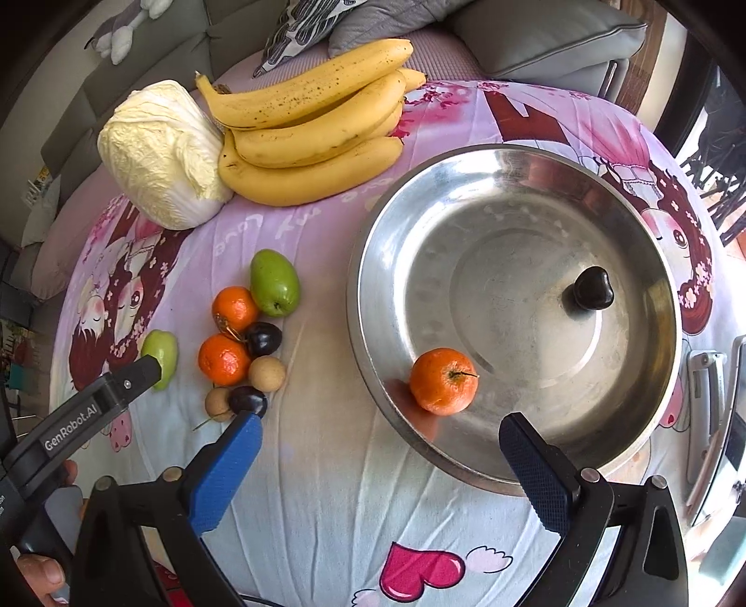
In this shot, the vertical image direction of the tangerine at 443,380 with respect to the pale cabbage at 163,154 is down.
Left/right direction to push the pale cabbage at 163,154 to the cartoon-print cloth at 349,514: right.
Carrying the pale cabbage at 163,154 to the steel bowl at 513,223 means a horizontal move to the right in the frame.
